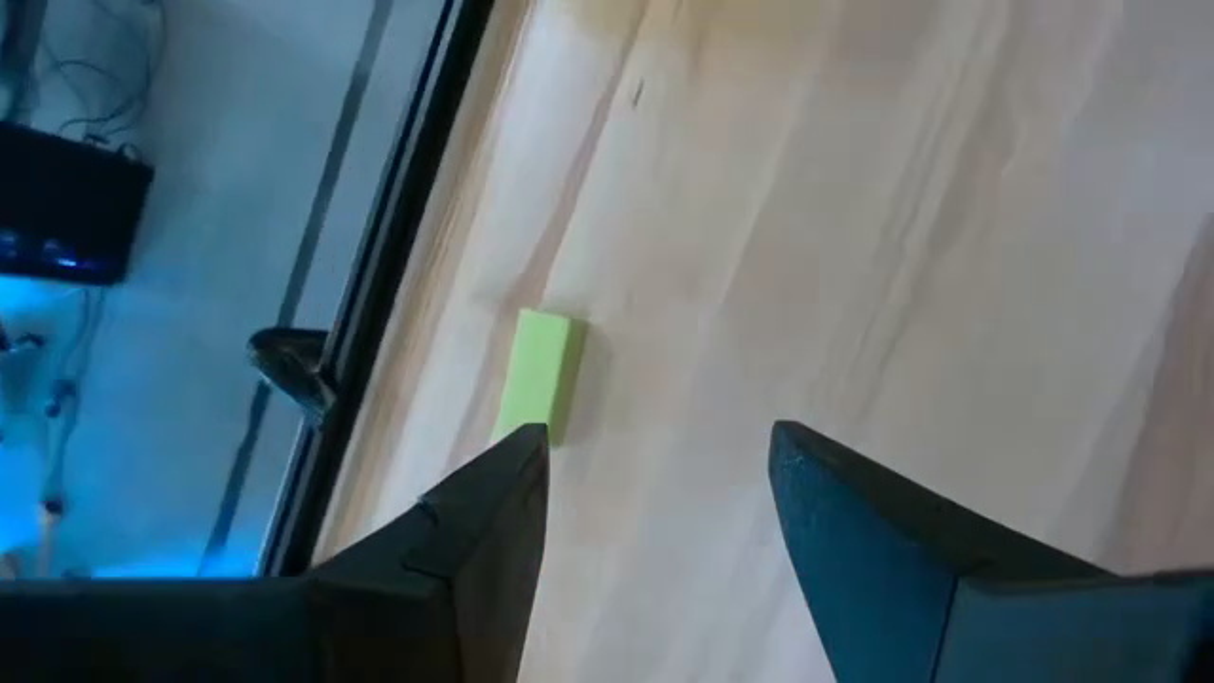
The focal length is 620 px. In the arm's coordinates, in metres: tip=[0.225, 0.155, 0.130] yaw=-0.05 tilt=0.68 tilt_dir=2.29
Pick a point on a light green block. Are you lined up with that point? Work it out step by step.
Light green block: at (541, 372)
Spot straight below the gripper: (827, 436)
Error right in the image: about -0.126 m
Error up in the image: about 0.029 m
Image right, in the arm's axes = (cos(yaw), sin(yaw)) = (cos(-0.05), sin(-0.05)) = (0.999, -0.050)
Image up, in the arm's axes = (-sin(yaw), cos(yaw)) = (0.050, 0.999)
Move = error right * image right + error up * image up = -0.126 * (0.999, -0.050) + 0.029 * (0.050, 0.999) = (-0.124, 0.035) m
New position = tip + move = (0.225, 0.155) + (-0.124, 0.035) = (0.101, 0.190) m
Length of the move = sqrt((-0.124)^2 + 0.035^2) = 0.129 m
Lined up (within 0.02 m)? 0.129 >= 0.02, so no
